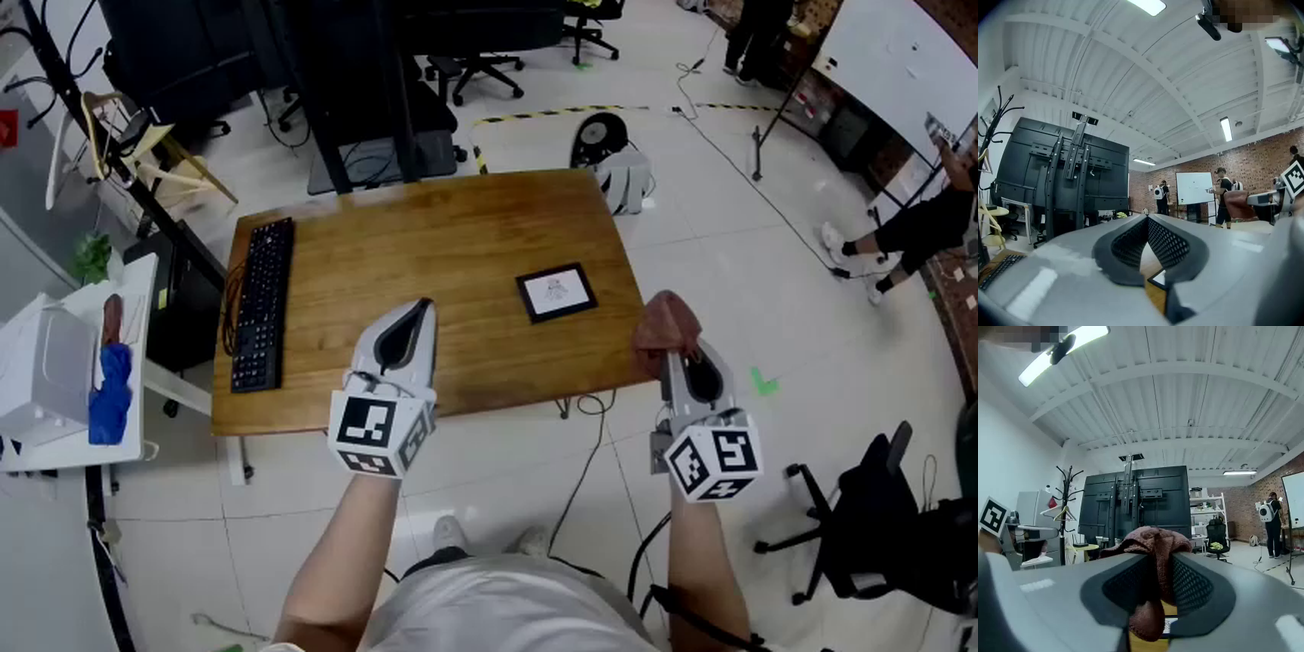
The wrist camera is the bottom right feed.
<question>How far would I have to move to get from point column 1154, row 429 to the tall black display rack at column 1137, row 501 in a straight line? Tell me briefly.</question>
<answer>Around 1.77 metres, point to point.</answer>
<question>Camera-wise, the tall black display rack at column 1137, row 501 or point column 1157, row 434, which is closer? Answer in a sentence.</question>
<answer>The tall black display rack at column 1137, row 501 is the nearer one.</answer>
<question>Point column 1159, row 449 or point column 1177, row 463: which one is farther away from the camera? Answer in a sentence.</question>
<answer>Point column 1177, row 463 is the more distant one.</answer>
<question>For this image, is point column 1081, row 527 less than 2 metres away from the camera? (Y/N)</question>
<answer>Y</answer>
